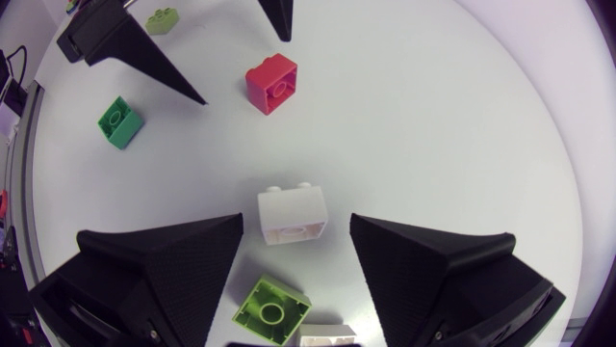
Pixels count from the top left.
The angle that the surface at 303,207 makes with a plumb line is 77 degrees.
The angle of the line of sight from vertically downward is 18 degrees.
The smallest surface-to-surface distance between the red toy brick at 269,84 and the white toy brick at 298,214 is 6 cm.
